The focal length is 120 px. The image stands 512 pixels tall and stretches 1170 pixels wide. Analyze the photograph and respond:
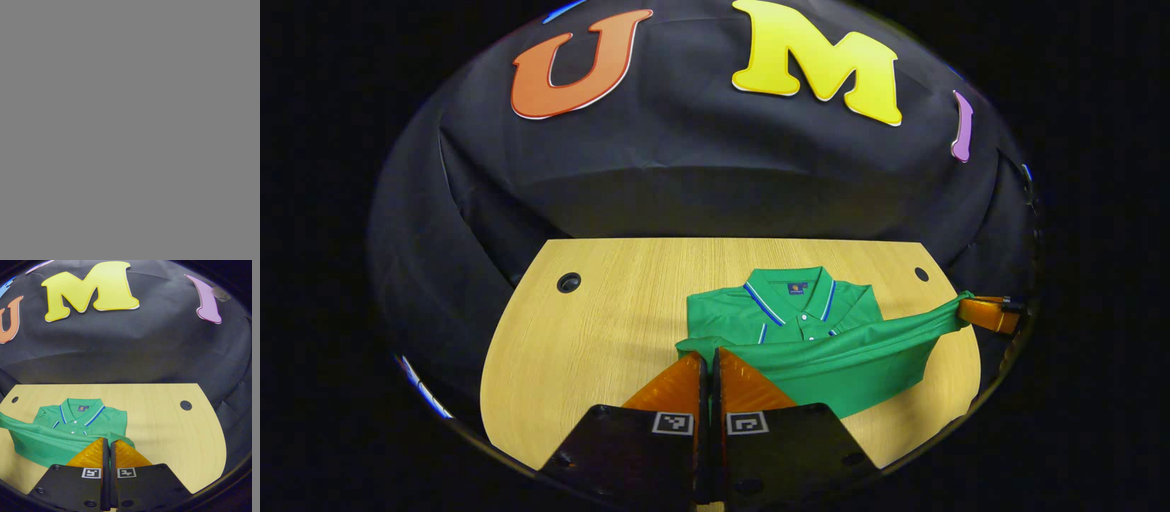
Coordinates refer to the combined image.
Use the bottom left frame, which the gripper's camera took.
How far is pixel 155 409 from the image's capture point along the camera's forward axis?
1.294 feet

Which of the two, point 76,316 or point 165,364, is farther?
point 165,364

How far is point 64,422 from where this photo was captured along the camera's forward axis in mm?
328

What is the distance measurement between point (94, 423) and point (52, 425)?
6.11 inches

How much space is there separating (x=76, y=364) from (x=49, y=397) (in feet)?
0.705

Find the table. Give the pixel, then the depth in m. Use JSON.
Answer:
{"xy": [168, 435], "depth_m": 0.307}

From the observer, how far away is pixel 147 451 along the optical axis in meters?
0.265

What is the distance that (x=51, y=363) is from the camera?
15.99 inches

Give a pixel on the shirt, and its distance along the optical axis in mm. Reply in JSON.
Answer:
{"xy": [77, 422], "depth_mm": 333}

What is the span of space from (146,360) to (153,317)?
0.627 feet

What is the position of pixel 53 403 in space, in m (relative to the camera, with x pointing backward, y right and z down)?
(-0.395, -0.301, 0.086)

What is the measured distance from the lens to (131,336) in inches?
13.59

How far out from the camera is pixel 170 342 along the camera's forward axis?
35.6 cm

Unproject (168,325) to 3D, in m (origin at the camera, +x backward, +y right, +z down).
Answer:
(-0.308, 0.153, -0.230)

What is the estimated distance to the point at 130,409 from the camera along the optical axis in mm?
395

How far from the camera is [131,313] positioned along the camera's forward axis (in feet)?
0.938

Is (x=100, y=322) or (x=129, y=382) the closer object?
(x=100, y=322)

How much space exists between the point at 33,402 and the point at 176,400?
0.641 meters
